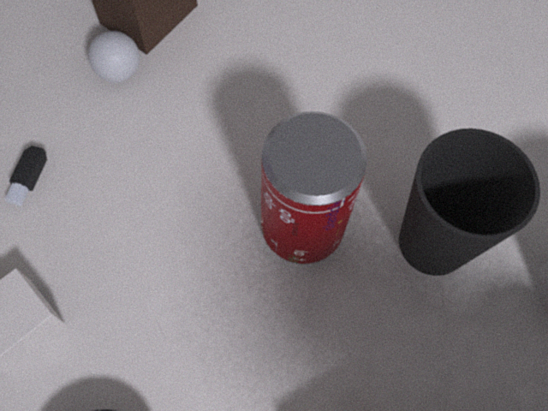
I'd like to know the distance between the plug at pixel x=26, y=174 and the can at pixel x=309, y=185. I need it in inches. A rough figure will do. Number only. 10
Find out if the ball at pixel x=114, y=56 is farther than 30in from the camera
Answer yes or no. no
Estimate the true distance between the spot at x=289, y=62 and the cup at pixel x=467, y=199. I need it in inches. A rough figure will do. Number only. 8
